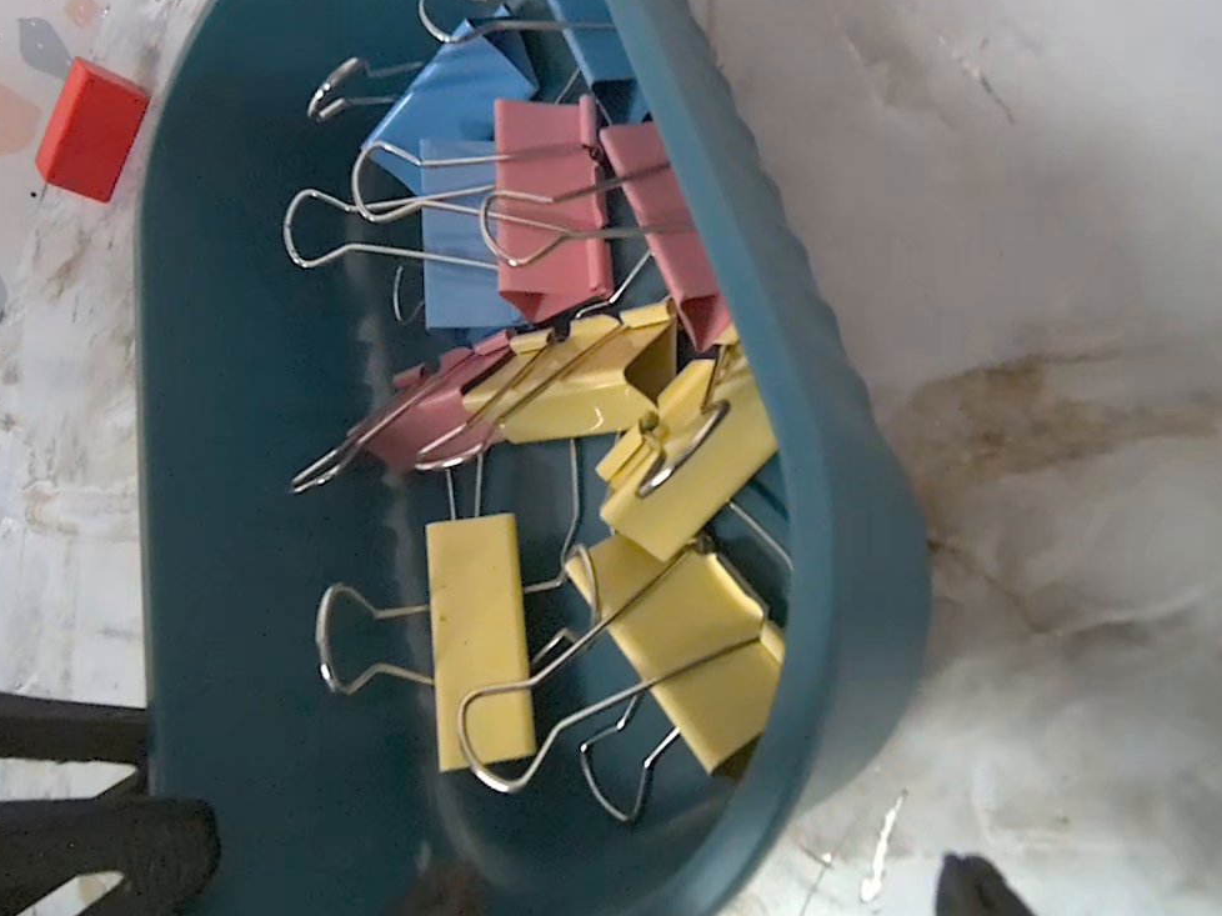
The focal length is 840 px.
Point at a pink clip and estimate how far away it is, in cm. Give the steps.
Position in the image: (545, 136)
Endpoints: (539, 104), (558, 313)
Span in pixels = √((558 − 539)² + (313 − 104)²) = 210 px
Actual span ≈ 4.7 cm
Distance = focal length × actual span ÷ span in pixels = 840 × 4.7 ÷ 210 = 18.8 cm
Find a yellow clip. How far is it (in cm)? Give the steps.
Position in the image: (695, 610)
Endpoints: (635, 669), (748, 589)
Span in pixels = √((748 − 635)² + (669 − 589)²) = 138 px
Actual span ≈ 2.6 cm
Distance = focal length × actual span ÷ span in pixels = 840 × 2.6 ÷ 138 = 15.8 cm
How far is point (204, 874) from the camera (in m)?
0.154
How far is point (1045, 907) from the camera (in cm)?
13.4
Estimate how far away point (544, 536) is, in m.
0.203
